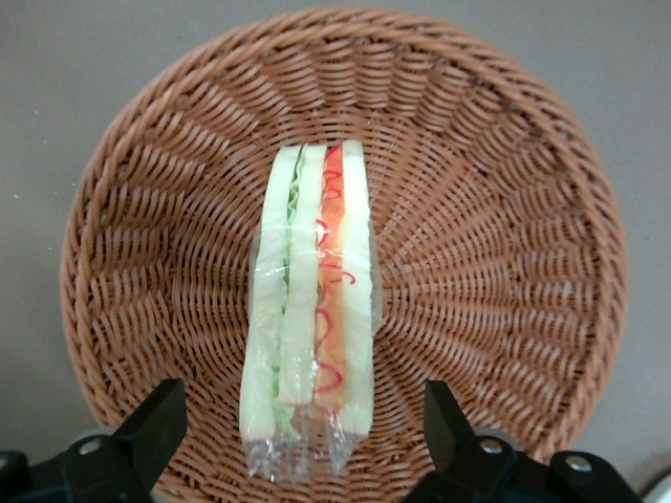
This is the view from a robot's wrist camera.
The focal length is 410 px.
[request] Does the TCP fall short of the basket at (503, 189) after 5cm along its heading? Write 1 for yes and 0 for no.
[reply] 1
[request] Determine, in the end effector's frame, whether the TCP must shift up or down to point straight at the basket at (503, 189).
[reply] Move up.
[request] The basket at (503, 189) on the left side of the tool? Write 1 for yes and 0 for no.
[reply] 0
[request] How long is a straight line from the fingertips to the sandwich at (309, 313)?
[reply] My estimate: 1.2in.
